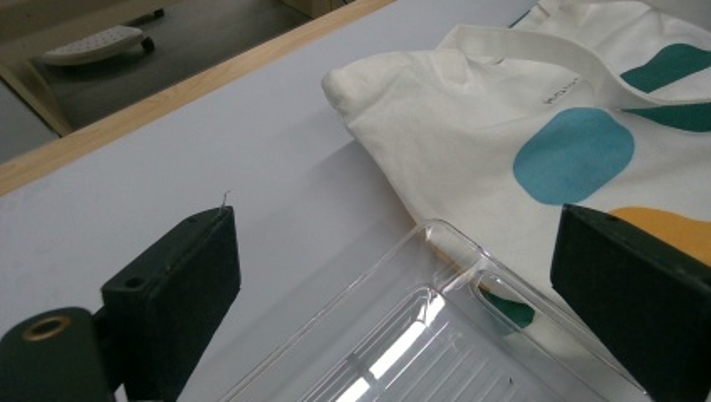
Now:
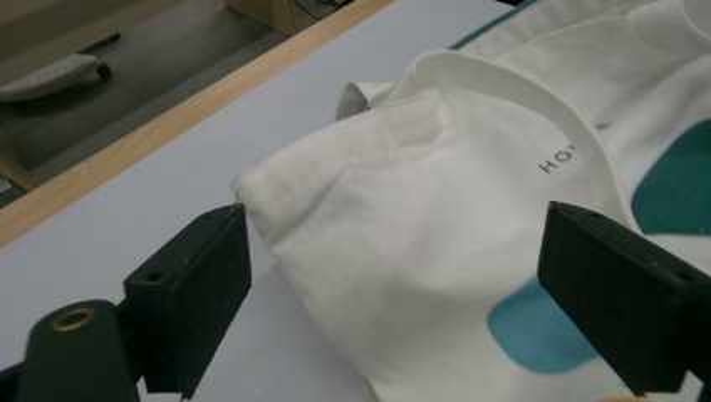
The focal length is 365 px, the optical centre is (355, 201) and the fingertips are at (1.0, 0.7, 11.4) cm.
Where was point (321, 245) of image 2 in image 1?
[390, 112]
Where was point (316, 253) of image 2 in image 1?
[385, 119]
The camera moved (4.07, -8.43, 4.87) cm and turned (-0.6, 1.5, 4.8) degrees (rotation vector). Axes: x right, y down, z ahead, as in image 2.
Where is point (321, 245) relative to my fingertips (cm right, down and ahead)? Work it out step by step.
Match in image 1: (390, 112)
Lens distortion: small
With the camera's turn undone = (390, 112) rotated by (0.6, -1.5, -4.8) degrees = (373, 106)
Parallax in y = 106 - 245 = -139 px
Pixels from centre = 106 - 201 = -95 px
Depth = (focal length * move down - pixels from centre * move ahead) / parallax = (365 * (-8.43) - (-95) * 4.87) / (-139) = (-3076.95 - (-462.65)) / (-139) = -2614.3 / (-139) = 18.8 cm
Right of the camera = (x - centre x) * depth / focal length = (321 - 355) * 18.8 / 365 = -1.8 cm
Down from the camera = (y - centre y) * depth / focal length = (245 - 201) * 18.8 / 365 = 2.3 cm
Offset = (right, down, depth) - fingertips = (-1.8, 2.3, 18.8) - (1.0, 0.7, 11.4) = (-2.8, 1.6, 7.4) cm
Is that point where the fingertips would close? no
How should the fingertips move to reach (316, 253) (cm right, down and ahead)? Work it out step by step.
Match in image 1: (385, 119)
Lens distortion: small
With the camera's turn undone = (385, 119) rotated by (0.6, -1.5, -4.8) degrees = (368, 113)
Parallax in y = 113 - 253 = -140 px
Pixels from centre = 113 - 201 = -88 px
Depth = (focal length * move down - pixels from centre * move ahead) / parallax = (365 * (-8.43) - (-88) * 4.87) / (-140) = (-3076.95 - (-428.56)) / (-140) = -2648.39 / (-140) = 18.9 cm
Right of the camera = (x - centre x) * depth / focal length = (316 - 355) * 18.9 / 365 = -2.0 cm
Down from the camera = (y - centre y) * depth / focal length = (253 - 201) * 18.9 / 365 = 2.7 cm
Offset = (right, down, depth) - fingertips = (-2.0, 2.7, 18.9) - (1.0, 0.7, 11.4) = (-3.0, 2.0, 7.5) cm
Is that point where the fingertips would close? no
